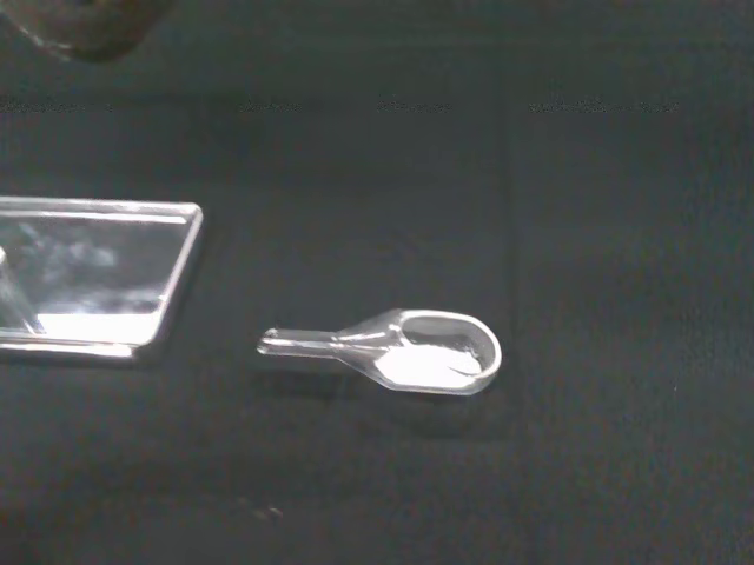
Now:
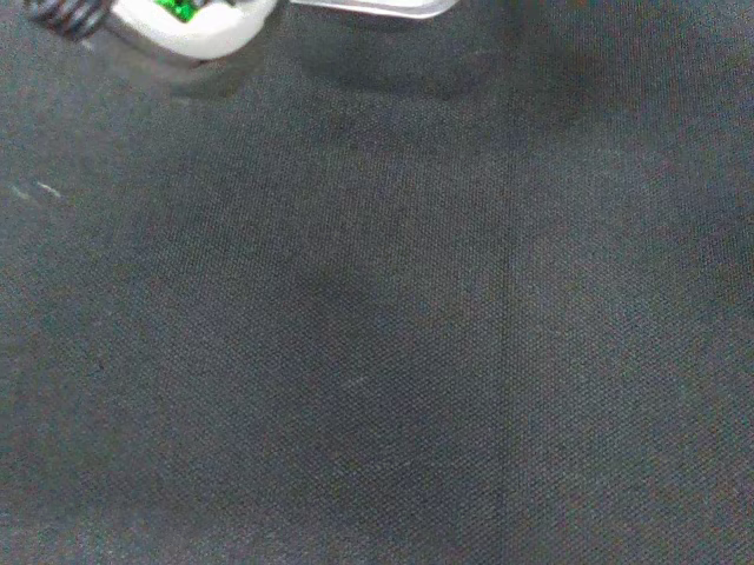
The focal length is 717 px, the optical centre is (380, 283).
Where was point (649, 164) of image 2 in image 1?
[612, 471]
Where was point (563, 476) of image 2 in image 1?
out of view
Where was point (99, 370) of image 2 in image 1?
out of view
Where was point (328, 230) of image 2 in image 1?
[436, 522]
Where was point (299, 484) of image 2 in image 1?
out of view
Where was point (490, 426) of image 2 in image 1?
out of view
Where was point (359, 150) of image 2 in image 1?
[448, 471]
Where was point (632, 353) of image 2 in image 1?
out of view
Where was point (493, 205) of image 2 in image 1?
[527, 501]
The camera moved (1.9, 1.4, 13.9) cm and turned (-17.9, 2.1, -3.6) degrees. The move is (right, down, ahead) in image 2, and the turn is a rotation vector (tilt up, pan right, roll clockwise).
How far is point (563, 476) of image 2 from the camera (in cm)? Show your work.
Same point in image 1: out of view, so can't triangulate
Depth by eye ≈ 13.3 cm
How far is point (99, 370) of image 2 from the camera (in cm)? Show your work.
Same point in image 1: out of view, so can't triangulate
Depth by eye ≈ 14.1 cm
